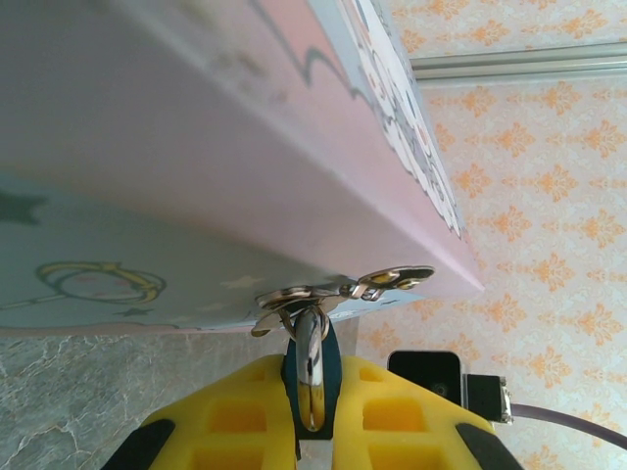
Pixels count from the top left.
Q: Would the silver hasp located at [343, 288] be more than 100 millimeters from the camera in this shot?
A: no
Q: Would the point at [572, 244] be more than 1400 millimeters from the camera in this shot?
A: no
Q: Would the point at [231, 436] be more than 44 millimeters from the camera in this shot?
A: yes
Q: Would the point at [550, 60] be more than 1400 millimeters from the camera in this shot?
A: no
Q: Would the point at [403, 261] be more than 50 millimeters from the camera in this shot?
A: yes
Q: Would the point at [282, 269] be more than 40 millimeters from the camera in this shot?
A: yes
